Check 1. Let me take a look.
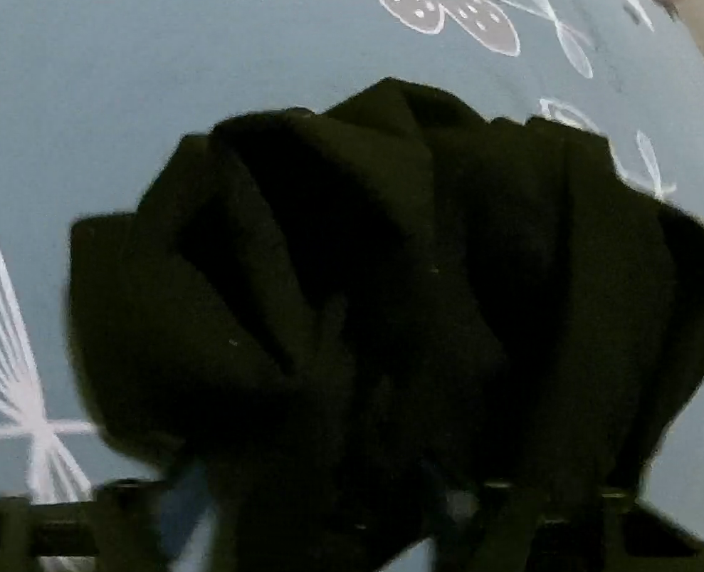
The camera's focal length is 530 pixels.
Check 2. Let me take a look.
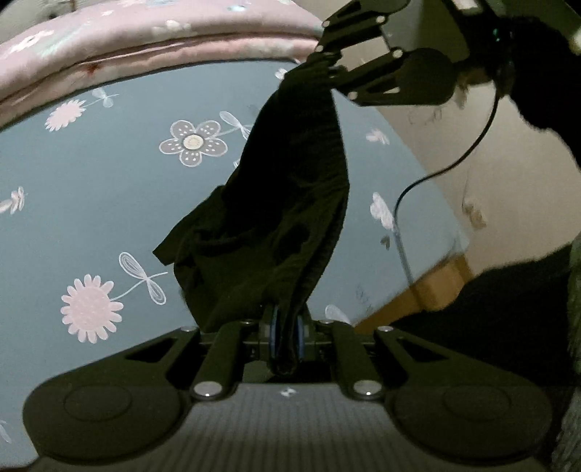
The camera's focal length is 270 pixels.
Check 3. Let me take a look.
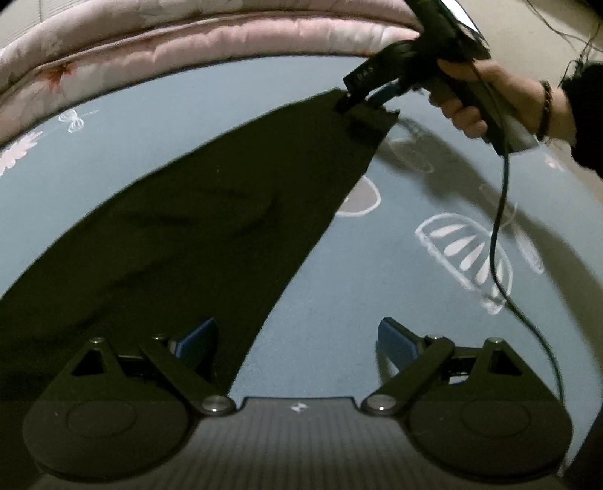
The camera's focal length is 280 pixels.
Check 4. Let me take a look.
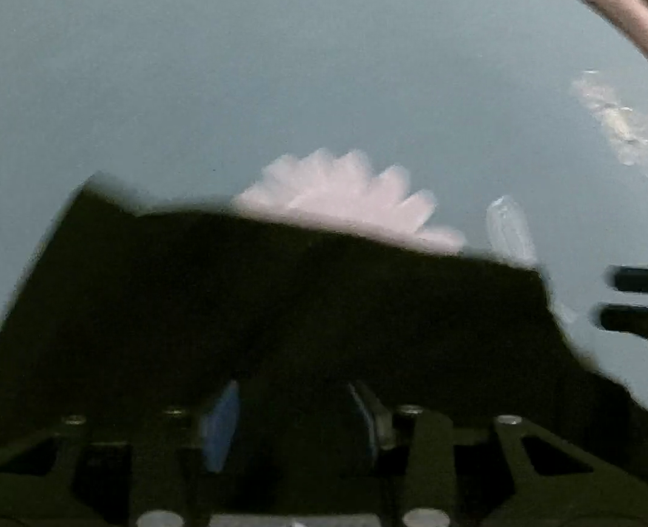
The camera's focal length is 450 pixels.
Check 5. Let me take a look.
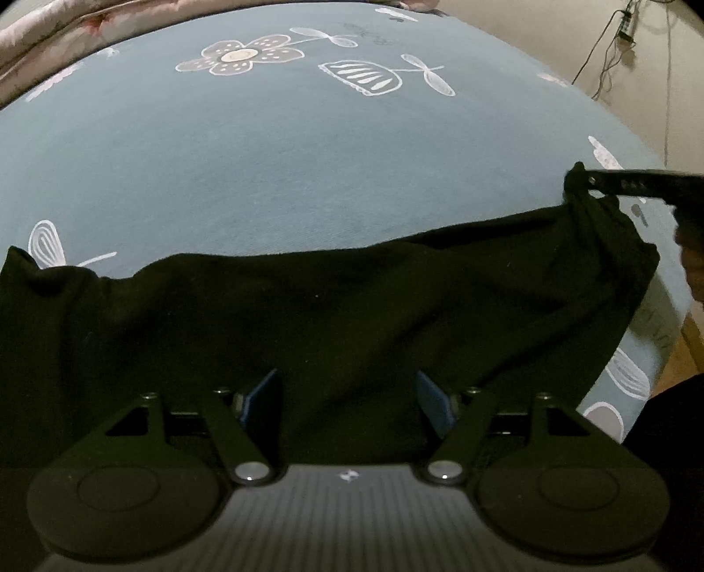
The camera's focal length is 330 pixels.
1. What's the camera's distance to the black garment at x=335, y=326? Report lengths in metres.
0.160 metres
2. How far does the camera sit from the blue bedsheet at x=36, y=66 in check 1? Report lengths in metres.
0.212 metres
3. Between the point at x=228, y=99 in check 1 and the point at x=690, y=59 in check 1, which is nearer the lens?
the point at x=228, y=99 in check 1
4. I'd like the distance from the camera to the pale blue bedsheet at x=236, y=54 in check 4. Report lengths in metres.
0.287 metres
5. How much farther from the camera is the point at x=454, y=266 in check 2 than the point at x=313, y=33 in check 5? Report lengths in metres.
1.088 metres
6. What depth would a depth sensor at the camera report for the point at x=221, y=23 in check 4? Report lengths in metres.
0.294 metres
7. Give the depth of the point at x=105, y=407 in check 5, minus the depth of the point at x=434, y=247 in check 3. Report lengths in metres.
-0.097 metres
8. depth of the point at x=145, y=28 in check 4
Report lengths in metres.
0.270 metres
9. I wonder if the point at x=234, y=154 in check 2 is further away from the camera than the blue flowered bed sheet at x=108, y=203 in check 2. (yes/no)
yes
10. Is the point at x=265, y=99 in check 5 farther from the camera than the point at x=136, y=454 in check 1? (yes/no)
yes
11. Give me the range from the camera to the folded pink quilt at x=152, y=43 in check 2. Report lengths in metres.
0.627 metres
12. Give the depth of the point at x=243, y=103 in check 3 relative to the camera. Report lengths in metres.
0.328 metres
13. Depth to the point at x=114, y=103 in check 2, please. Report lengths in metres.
0.632 metres
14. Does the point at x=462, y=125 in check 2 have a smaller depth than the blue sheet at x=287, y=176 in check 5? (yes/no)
no
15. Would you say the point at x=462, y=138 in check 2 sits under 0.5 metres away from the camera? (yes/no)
no
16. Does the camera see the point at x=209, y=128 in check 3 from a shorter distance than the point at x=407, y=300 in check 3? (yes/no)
no
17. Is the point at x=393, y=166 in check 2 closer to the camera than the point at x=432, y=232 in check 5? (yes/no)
no
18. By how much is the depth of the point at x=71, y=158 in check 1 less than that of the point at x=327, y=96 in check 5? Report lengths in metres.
0.081 metres
